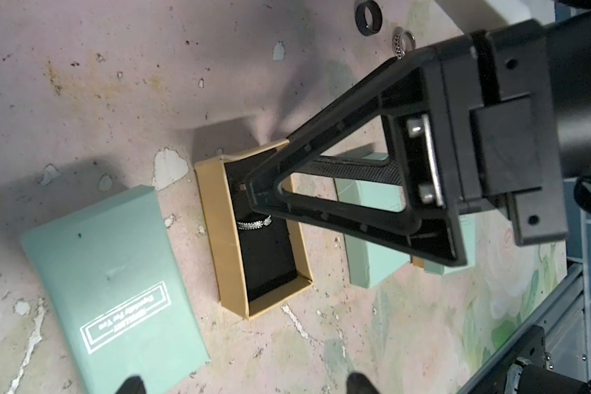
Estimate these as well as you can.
In the approach direction, what's the distance between the fingertips and the tan box at (210,173)?
Options: 9.9 centimetres | 6.1 centimetres
9.9 centimetres
In the approach direction, what's the distance between the fingertips and the mint-green lift-off lid box at (101,253)?
Options: 16.1 centimetres | 8.9 centimetres | 4.9 centimetres | 2.7 centimetres
4.9 centimetres
In the approach direction, what's the distance between the fingertips and the mint-green cardboard box at (375,262)?
Options: 8.9 centimetres | 14.0 centimetres
14.0 centimetres
what correction lines the end effector up with the tan box at (210,173)? horizontal and vertical
Use cm.
1.7 centimetres left, 0.5 centimetres up
In this picture, the mint-green cardboard box at (375,262) is left of the gripper or right?
Options: right | left
right
Work out how far left or right the mint-green lift-off lid box at (101,253) is from the claw.
Options: 5.4 centimetres left | 5.4 centimetres right
5.4 centimetres left
